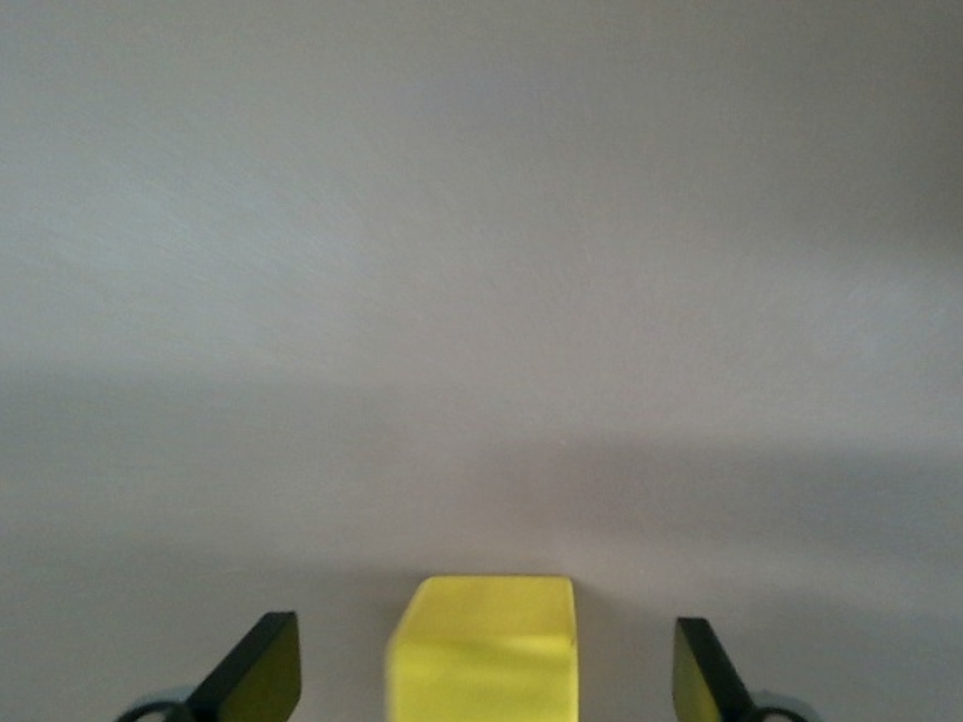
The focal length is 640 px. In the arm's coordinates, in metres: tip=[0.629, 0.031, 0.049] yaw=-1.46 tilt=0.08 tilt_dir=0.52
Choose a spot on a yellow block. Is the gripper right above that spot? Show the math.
Yellow block: pixel (484, 683)
Spot straight below the gripper: (493, 626)
Offset right in the picture ≈ -0.002 m
Offset up in the picture ≈ -0.012 m
Picture right, in the arm's axes = (cos(yaw), sin(yaw)) = (cos(-1.46), sin(-1.46)) = (0.111, -0.994)
Picture up, in the arm's axes = (-sin(yaw), cos(yaw)) = (0.994, 0.111)
Move = offset right * picture right + offset up * picture up = -0.002 * (0.111, -0.994) + (-0.012) * (0.994, 0.111) = (-0.012, 0.001) m
Target = tip + move = (0.629, 0.031) + (-0.012, 0.001) = (0.617, 0.032) m
Distance to move = sqrt((-0.012)^2 + 0.001^2) = 0.012 m
Lined up (within 0.02 m)? 0.012 < 0.02, so yes
